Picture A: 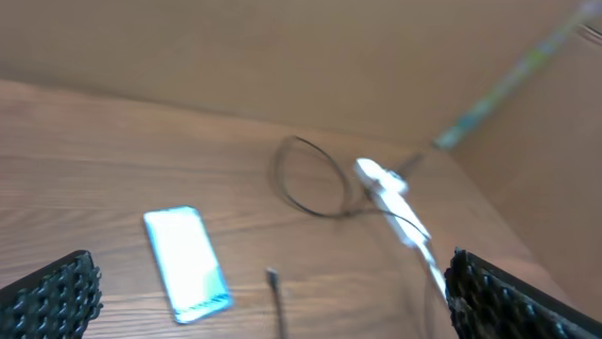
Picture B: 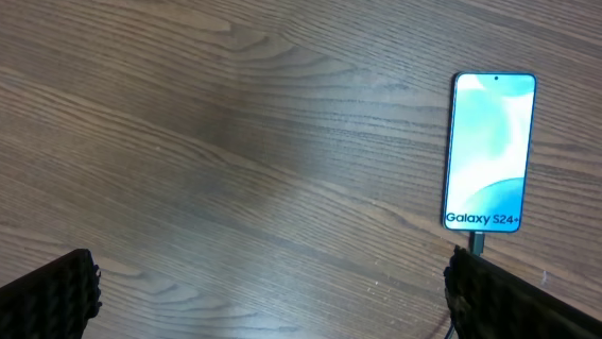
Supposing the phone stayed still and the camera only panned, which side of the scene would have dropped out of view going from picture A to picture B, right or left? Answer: right
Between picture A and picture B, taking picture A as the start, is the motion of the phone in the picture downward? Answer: no
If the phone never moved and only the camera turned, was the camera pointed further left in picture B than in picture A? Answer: yes
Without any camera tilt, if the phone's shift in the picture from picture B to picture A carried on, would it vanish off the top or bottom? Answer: bottom
